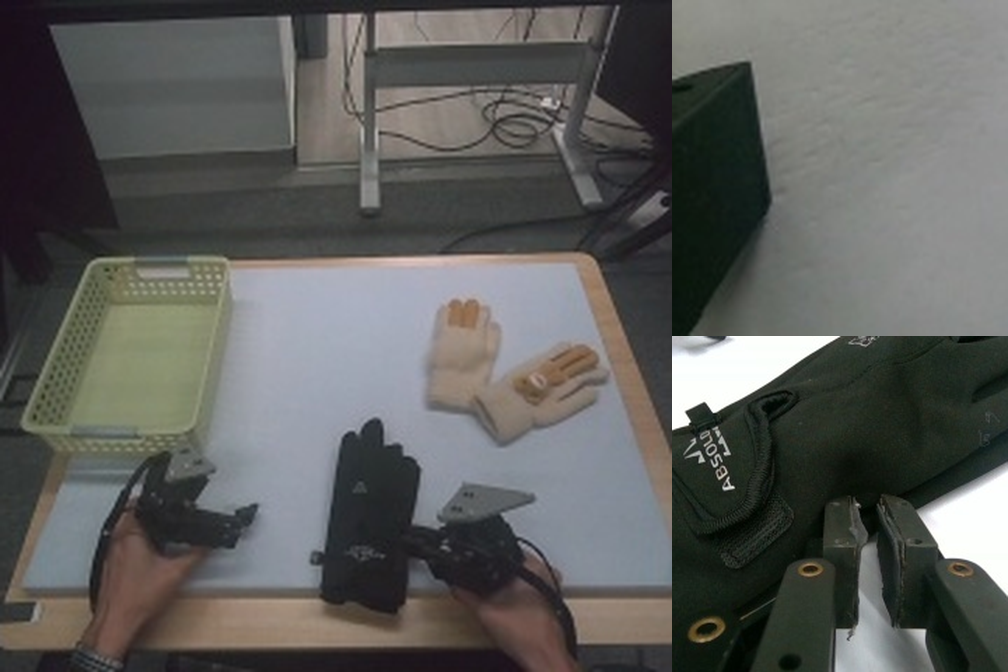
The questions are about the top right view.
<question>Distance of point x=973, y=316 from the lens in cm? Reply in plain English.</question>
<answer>9.3 centimeters.</answer>
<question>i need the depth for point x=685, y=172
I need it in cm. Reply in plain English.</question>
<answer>About 8.0 centimeters.</answer>
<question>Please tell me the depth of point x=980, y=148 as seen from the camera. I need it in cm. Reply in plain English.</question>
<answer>10.2 centimeters or so.</answer>
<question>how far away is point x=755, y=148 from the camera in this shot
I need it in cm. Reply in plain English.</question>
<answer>It's 9.5 centimeters away.</answer>
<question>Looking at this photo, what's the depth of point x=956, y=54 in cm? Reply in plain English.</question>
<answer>Estimated at 10.8 centimeters.</answer>
